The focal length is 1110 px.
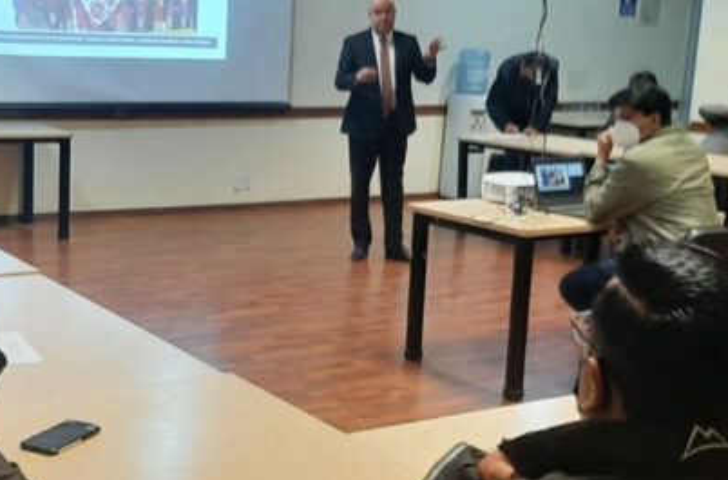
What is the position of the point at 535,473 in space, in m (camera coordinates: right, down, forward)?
(0.17, 0.24, 1.16)

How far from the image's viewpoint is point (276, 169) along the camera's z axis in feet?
28.6

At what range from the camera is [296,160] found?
28.9 feet

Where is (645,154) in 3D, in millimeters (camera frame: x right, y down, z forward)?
(1014, -305, 4223)

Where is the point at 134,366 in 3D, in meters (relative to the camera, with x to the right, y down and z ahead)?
(-0.49, 0.27, 2.32)

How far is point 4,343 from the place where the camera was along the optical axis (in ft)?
7.92

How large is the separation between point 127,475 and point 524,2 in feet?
27.8

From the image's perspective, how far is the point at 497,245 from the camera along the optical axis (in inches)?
299

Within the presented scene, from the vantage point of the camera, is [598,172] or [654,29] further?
[654,29]

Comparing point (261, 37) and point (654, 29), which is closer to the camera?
point (261, 37)

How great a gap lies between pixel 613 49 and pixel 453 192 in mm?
2058

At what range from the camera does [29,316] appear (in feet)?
8.78

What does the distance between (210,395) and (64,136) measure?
5049 millimetres

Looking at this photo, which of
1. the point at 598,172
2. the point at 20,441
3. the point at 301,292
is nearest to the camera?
the point at 20,441

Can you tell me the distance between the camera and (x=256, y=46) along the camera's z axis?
8340mm

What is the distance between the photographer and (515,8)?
380 inches

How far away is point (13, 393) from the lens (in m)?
2.08

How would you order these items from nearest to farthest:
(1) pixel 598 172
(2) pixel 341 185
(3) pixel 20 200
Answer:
(1) pixel 598 172, (3) pixel 20 200, (2) pixel 341 185

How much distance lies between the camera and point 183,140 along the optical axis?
822cm

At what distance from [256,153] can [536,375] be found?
4352mm

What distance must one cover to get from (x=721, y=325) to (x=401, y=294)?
16.0ft

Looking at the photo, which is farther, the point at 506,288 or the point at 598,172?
the point at 506,288

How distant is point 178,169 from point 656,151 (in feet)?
15.4
